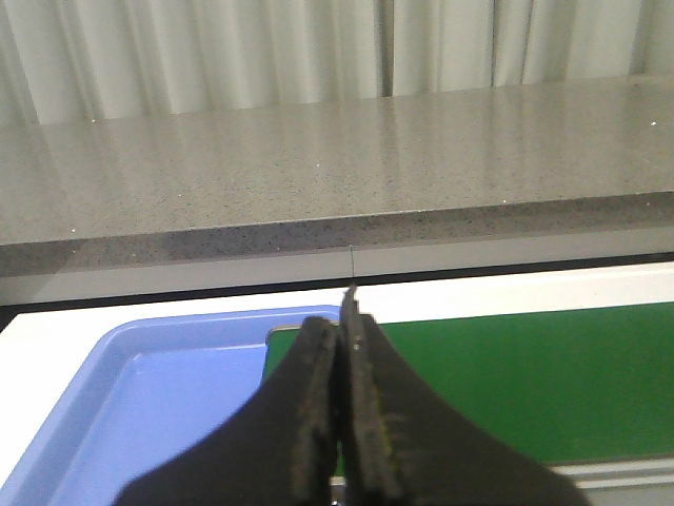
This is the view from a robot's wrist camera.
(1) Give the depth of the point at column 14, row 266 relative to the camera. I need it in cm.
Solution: about 61.8 cm
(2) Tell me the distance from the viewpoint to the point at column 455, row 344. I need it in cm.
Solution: about 41.2 cm
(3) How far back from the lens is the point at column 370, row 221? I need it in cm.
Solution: about 59.2 cm
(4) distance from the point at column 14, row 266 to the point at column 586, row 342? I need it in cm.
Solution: about 61.6 cm
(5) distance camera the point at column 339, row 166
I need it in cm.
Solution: about 75.8 cm
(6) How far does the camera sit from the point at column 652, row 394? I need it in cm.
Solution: about 34.5 cm
